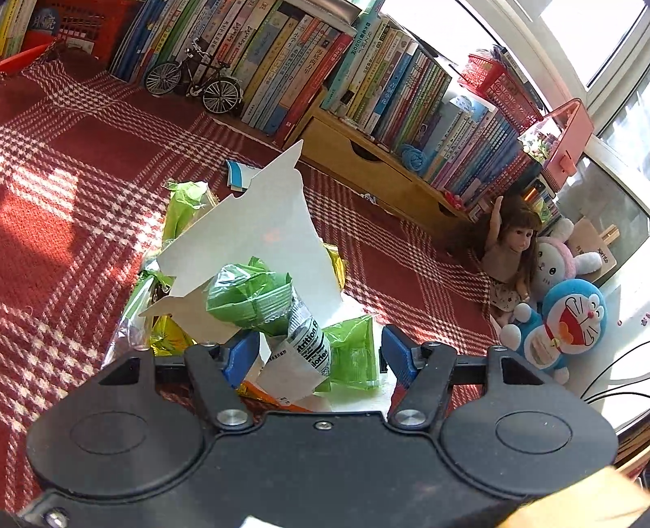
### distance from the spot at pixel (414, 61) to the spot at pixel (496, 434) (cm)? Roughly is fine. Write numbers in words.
Sixty centimetres

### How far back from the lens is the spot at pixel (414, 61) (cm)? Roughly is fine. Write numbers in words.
Forty-seven centimetres

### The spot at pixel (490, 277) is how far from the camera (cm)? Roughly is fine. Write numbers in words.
Sixty centimetres

